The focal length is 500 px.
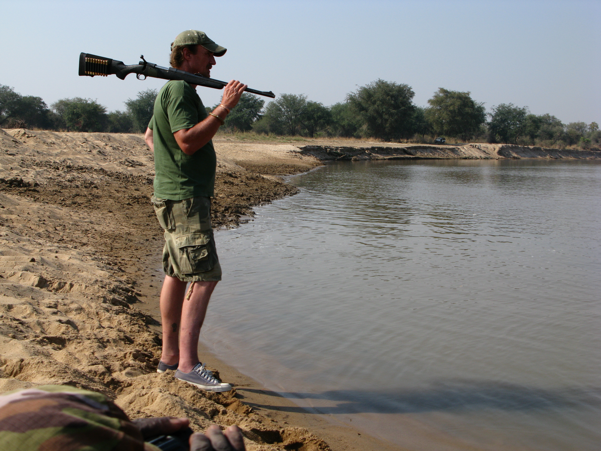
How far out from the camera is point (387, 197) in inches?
549

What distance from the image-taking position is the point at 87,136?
1402cm

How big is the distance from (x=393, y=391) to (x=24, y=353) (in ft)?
6.84

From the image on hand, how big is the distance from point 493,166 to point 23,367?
37.6m

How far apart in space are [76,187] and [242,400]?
779cm

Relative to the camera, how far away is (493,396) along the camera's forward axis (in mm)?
3084

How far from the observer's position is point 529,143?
68812mm

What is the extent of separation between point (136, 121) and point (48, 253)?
47.1 meters

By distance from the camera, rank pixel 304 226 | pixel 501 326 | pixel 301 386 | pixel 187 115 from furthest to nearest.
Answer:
1. pixel 304 226
2. pixel 501 326
3. pixel 301 386
4. pixel 187 115

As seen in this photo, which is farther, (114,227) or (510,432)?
(114,227)

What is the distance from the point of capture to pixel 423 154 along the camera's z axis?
1784 inches

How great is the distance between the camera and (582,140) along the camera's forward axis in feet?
256

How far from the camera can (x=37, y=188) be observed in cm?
839

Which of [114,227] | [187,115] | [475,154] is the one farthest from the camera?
[475,154]

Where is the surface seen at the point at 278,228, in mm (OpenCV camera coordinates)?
(-377, 46, 8680)

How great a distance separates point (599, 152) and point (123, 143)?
76762mm

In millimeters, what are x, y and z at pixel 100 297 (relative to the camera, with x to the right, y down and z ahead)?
(-1531, 552, 3795)

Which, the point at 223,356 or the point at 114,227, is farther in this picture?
the point at 114,227

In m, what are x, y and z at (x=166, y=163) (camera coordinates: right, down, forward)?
(-0.70, -0.32, 2.59)

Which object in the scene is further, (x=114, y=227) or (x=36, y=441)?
(x=114, y=227)

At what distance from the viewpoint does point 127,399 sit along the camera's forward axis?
7.45 feet

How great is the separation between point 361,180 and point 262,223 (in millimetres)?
10867

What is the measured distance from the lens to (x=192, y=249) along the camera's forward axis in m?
2.51
